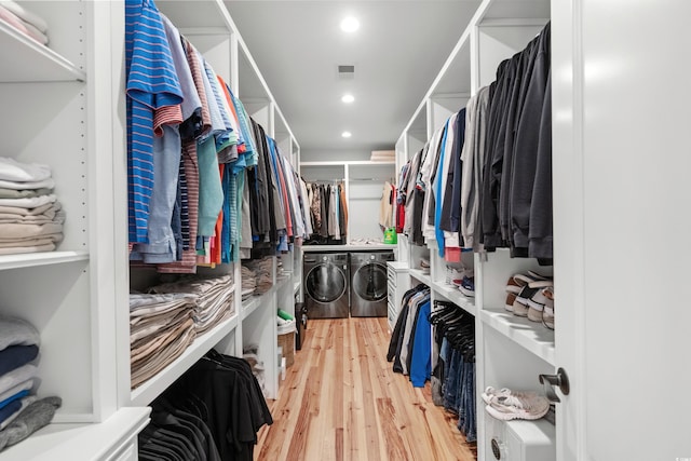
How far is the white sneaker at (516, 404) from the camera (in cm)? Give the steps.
Opposite edges: (485, 407), (550, 405)
Physical size parallel to the image plane ≈ 25.1 cm
Size in pixels = √((550 − 485)² + (407 − 405)²) = 65 px
Focal length ≈ 330 px
Depth = focal length × physical size ÷ size in pixels = 330 × 25.1 ÷ 65 = 127.4 cm
